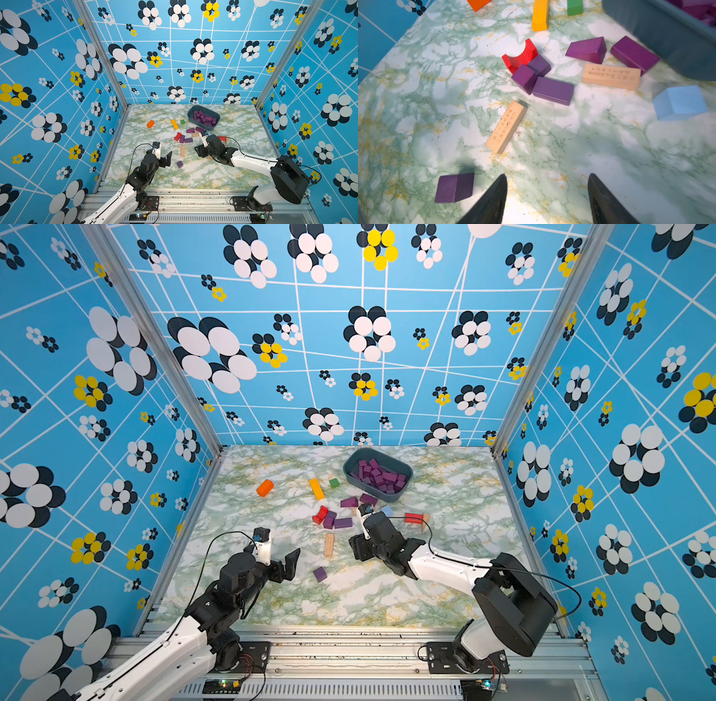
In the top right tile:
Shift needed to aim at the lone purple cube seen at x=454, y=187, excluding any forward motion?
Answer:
Left: 119mm / down: 71mm
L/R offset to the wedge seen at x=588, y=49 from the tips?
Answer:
Right: 69mm
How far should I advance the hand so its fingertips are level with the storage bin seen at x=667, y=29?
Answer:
112mm
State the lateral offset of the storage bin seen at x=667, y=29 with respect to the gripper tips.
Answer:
Right: 146mm
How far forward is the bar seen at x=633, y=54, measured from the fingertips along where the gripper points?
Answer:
140mm
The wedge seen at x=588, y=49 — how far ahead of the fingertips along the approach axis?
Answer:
157mm
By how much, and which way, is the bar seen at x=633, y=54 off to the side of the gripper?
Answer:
Right: 131mm
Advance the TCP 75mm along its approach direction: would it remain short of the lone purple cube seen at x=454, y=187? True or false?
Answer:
False
